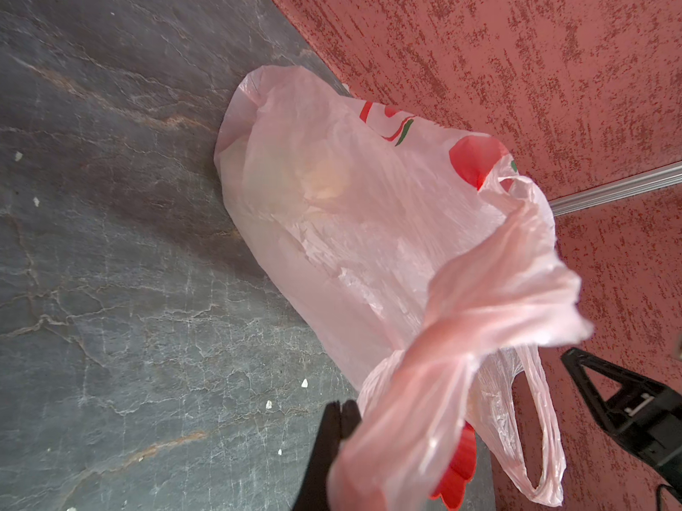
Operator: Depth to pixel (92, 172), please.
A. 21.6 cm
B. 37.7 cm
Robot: A. 21.6 cm
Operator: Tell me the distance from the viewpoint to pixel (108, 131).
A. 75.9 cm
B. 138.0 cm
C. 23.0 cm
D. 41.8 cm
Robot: C. 23.0 cm
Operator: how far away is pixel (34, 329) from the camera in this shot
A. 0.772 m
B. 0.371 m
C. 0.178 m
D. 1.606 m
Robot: C. 0.178 m
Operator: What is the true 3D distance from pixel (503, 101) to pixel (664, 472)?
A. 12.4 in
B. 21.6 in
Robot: B. 21.6 in
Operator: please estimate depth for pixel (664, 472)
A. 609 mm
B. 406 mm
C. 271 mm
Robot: C. 271 mm
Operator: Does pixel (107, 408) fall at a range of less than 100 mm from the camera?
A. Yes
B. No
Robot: B. No
